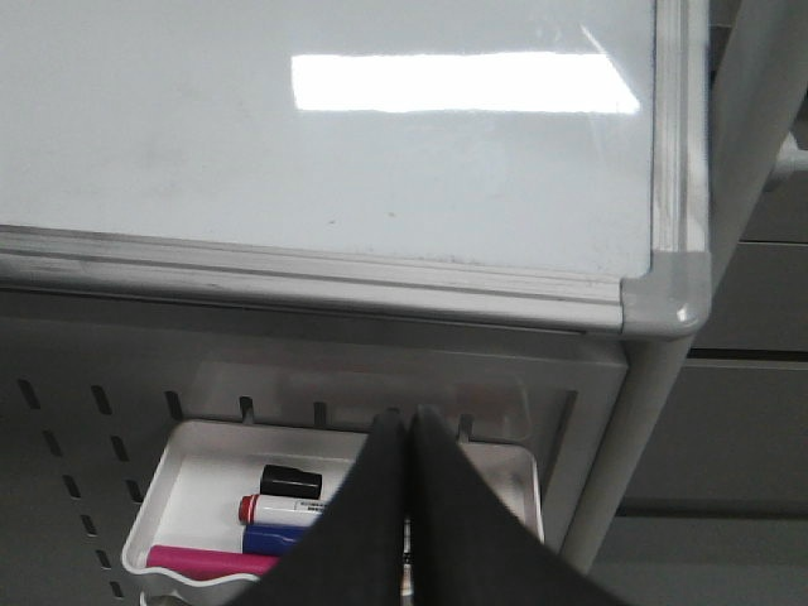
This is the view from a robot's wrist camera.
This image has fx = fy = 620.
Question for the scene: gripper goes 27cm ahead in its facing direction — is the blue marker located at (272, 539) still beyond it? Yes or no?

No.

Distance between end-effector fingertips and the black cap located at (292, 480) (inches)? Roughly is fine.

9in.

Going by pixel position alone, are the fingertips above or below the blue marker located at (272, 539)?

Above.

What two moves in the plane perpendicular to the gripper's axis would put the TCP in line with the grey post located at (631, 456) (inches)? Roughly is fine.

Right: 5in, down: 5in.

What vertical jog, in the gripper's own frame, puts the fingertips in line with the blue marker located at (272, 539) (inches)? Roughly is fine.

Down: 6in.

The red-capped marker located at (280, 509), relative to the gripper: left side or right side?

Left.

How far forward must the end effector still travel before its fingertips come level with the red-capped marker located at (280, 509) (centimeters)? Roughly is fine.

16cm.

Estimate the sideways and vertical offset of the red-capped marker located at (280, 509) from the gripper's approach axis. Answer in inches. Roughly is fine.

Left: 3in, down: 6in.

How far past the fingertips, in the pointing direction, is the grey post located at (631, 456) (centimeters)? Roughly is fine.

17cm.

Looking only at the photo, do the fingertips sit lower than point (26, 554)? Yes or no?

No.

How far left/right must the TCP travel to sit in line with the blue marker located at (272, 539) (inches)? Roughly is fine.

Left: 3in.

